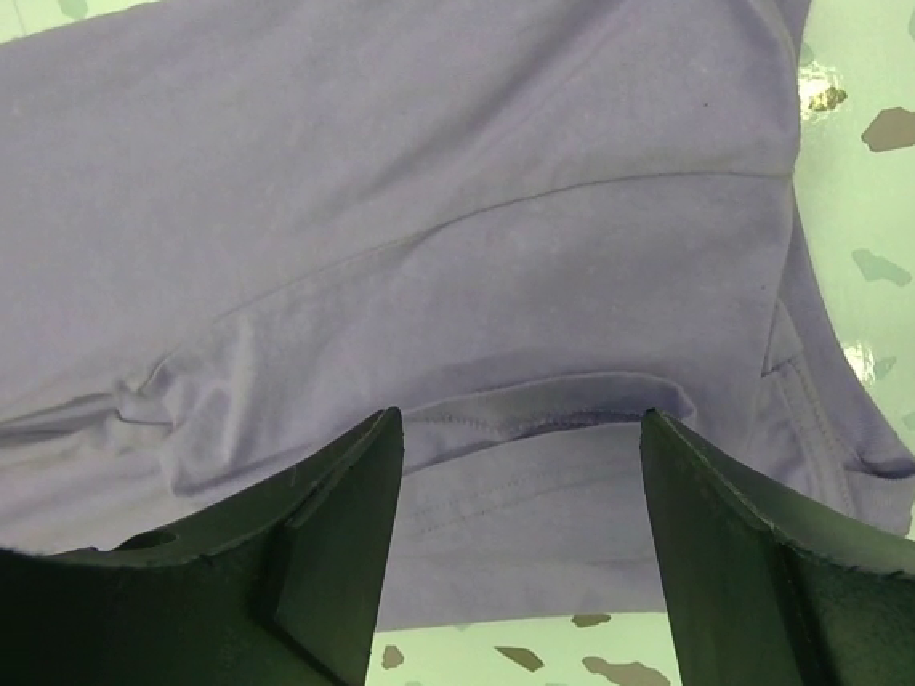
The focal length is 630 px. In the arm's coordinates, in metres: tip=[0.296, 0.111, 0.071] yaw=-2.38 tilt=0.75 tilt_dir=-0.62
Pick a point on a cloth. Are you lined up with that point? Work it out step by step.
Cloth: pixel (475, 194)
Where the gripper would land if lowered straight down: (552, 379)
Gap right in the picture: about -0.024 m
Gap up in the picture: about 0.059 m
Picture right, in the arm's axes = (cos(yaw), sin(yaw)) = (cos(-2.38), sin(-2.38)) = (-0.724, -0.690)
Picture up, in the arm's axes = (-sin(yaw), cos(yaw)) = (0.690, -0.724)
Move = gap right * picture right + gap up * picture up = -0.024 * (-0.724, -0.690) + 0.059 * (0.690, -0.724) = (0.058, -0.026) m
Goal = tip + move = (0.296, 0.111) + (0.058, -0.026) = (0.354, 0.085) m
Length of the move = sqrt(0.058^2 + (-0.026)^2) = 0.064 m
Lined up (within 0.02 m)? 0.064 >= 0.02, so no
